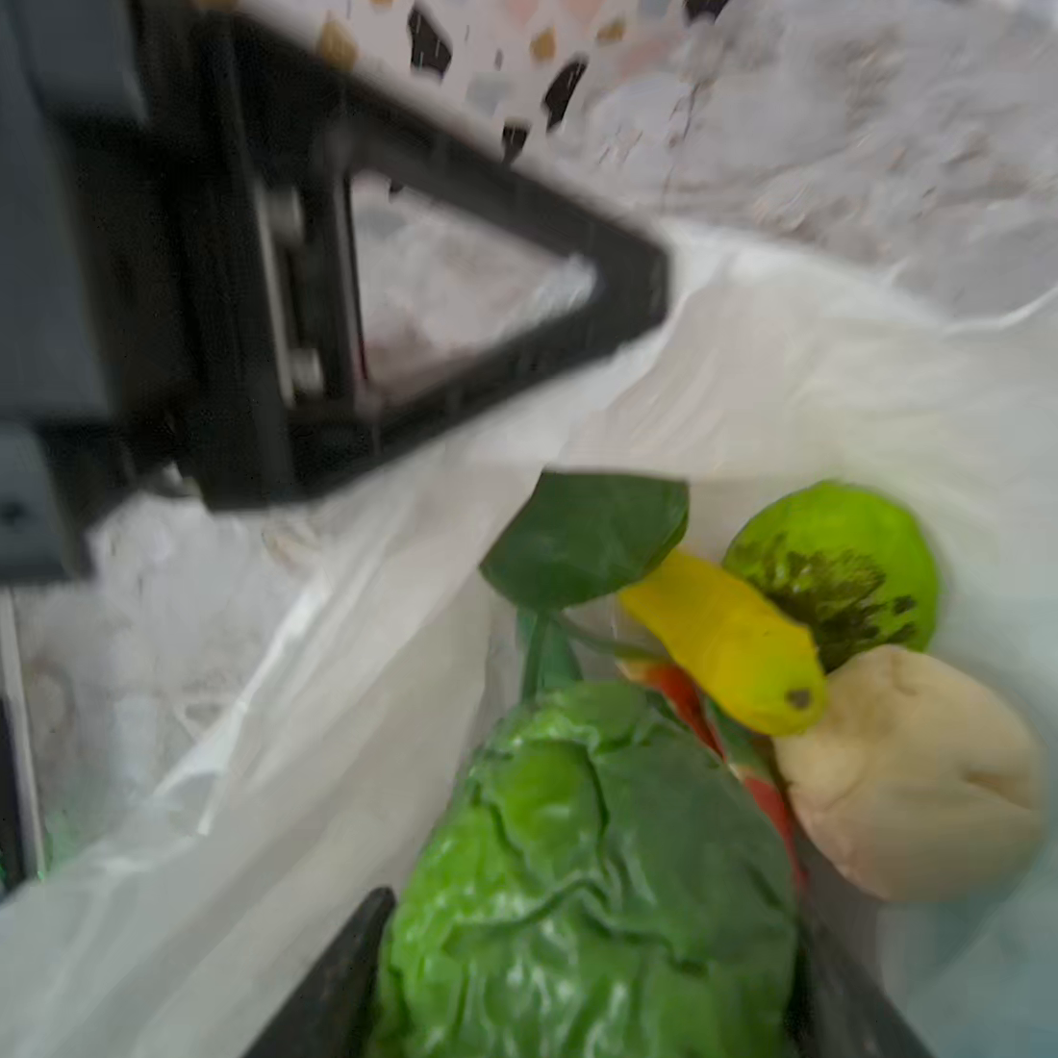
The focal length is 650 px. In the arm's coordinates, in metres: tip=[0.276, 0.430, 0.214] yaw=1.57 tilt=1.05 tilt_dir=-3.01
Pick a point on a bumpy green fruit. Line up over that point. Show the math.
Bumpy green fruit: pixel (575, 908)
Going straight down, the gripper lands at: (578, 918)
Gap right in the image ≈ 0.005 m
Gap up in the image ≈ -0.001 m
Image right, in the arm's axes = (cos(yaw), sin(yaw)) = (cos(1.57), sin(1.57)) = (0.001, 1.000)
Image up, in the arm's axes = (-sin(yaw), cos(yaw)) = (-1.000, 0.001)
Move = gap right × image right + gap up × image up = 0.005 × (0.001, 1.000) + (-0.001) × (-1.000, 0.001) = (0.001, 0.005) m
New position = tip + move = (0.276, 0.430) + (0.001, 0.005) = (0.277, 0.435) m
Length of the move = √(0.001² + 0.005²) = 0.005 m
Lined up already (within 0.02 m)? 0.005 < 0.02, so yes
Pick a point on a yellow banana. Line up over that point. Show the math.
Yellow banana: pixel (724, 642)
Going straight down, the gripper lands at: (578, 918)
Gap right in the image ≈ 0.026 m
Gap up in the image ≈ 0.071 m
Image right, in the arm's axes = (cos(yaw), sin(yaw)) = (cos(1.57), sin(1.57)) = (0.001, 1.000)
Image up, in the arm's axes = (-sin(yaw), cos(yaw)) = (-1.000, 0.001)
Move = gap right × image right + gap up × image up = 0.026 × (0.001, 1.000) + 0.071 × (-1.000, 0.001) = (-0.071, 0.026) m
New position = tip + move = (0.276, 0.430) + (-0.071, 0.026) = (0.205, 0.456) m
Length of the move = √((-0.071)² + 0.026²) = 0.076 m
Lined up already (within 0.02 m)? 0.076 ≥ 0.02, so no
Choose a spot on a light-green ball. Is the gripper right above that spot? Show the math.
Light-green ball: pixel (835, 569)
Going straight down, the gripper lands at: (578, 918)
Gap right in the image ≈ 0.066 m
Gap up in the image ≈ 0.103 m
Image right, in the arm's axes = (cos(yaw), sin(yaw)) = (cos(1.57), sin(1.57)) = (0.001, 1.000)
Image up, in the arm's axes = (-sin(yaw), cos(yaw)) = (-1.000, 0.001)
Move = gap right × image right + gap up × image up = 0.066 × (0.001, 1.000) + 0.103 × (-1.000, 0.001) = (-0.103, 0.066) m
New position = tip + move = (0.276, 0.430) + (-0.103, 0.066) = (0.173, 0.496) m
Length of the move = √((-0.103)² + 0.066²) = 0.122 m
Lined up (within 0.02 m)? 0.122 ≥ 0.02, so no
